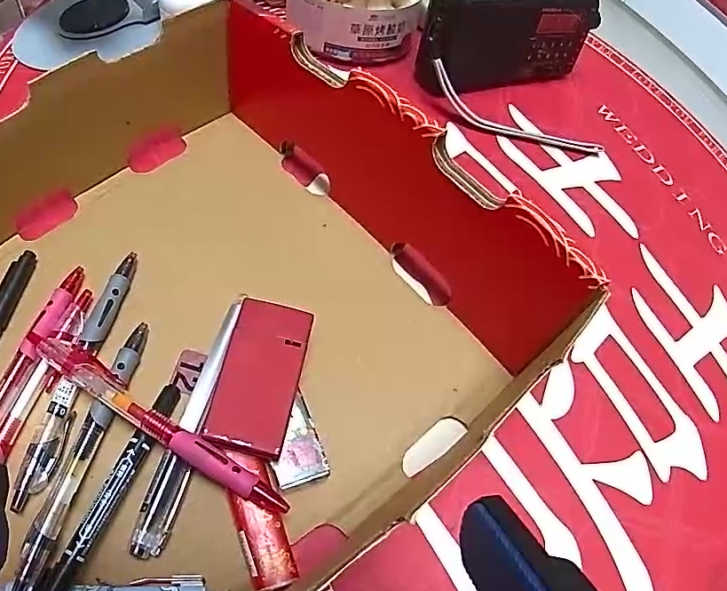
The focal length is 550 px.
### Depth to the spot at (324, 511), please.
Depth: 227 millimetres.

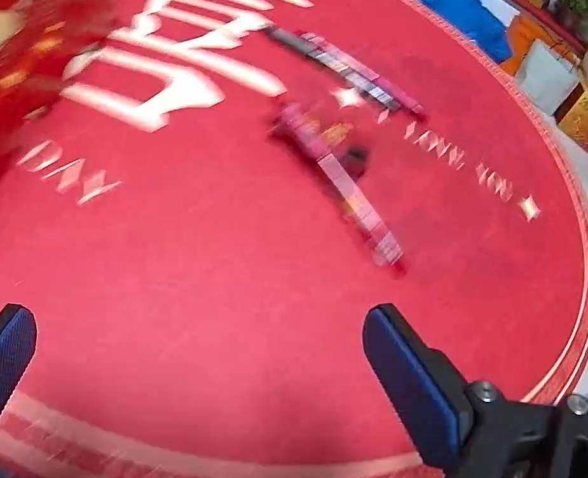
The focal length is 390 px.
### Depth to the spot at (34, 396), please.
Depth: 142 millimetres.

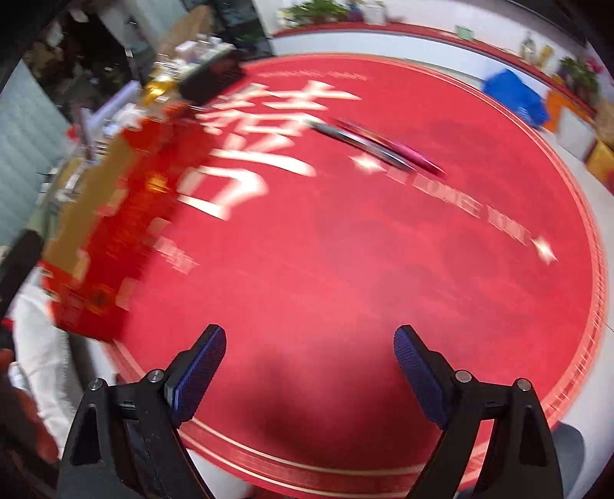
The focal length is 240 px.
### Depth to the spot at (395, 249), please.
Depth: 170 millimetres.

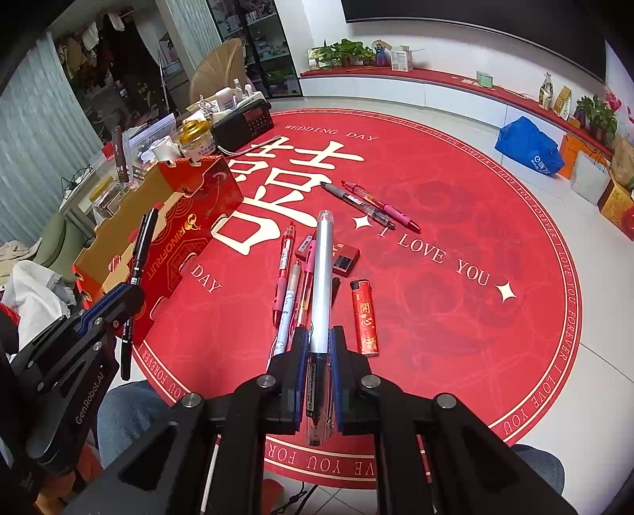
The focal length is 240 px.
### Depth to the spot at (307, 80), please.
Depth: 1614 millimetres.

